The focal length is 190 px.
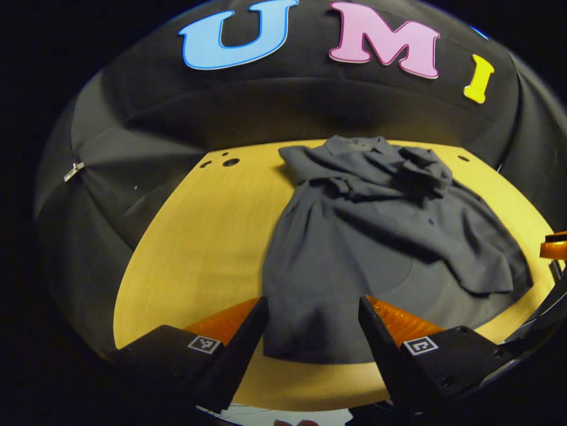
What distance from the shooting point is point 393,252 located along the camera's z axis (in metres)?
0.229

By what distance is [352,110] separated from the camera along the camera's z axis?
1.571ft

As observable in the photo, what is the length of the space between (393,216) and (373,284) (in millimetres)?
143

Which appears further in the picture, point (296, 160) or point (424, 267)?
point (296, 160)

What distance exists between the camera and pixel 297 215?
0.314 meters

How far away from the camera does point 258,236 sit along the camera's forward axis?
294mm

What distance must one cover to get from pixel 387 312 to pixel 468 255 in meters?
0.242

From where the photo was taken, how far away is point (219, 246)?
28.8 centimetres

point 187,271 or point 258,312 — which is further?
point 187,271

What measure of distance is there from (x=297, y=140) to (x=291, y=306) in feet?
1.875

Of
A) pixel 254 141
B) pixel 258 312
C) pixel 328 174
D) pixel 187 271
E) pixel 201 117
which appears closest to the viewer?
pixel 258 312

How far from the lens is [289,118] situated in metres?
0.524

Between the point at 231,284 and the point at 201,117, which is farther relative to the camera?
the point at 201,117

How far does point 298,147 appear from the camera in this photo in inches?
15.99

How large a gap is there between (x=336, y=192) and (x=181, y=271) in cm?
30.8

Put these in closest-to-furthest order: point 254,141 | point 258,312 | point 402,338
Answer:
point 402,338, point 258,312, point 254,141

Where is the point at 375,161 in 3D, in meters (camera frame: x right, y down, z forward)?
(0.182, -0.121, 0.335)

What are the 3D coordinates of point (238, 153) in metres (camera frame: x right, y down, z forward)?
(-0.155, -0.224, 0.596)

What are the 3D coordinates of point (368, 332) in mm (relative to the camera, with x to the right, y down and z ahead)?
(51, 88, 90)

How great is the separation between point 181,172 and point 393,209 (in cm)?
67.9

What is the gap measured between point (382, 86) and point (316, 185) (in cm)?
42.9

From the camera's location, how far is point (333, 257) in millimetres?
245

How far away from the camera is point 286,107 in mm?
488
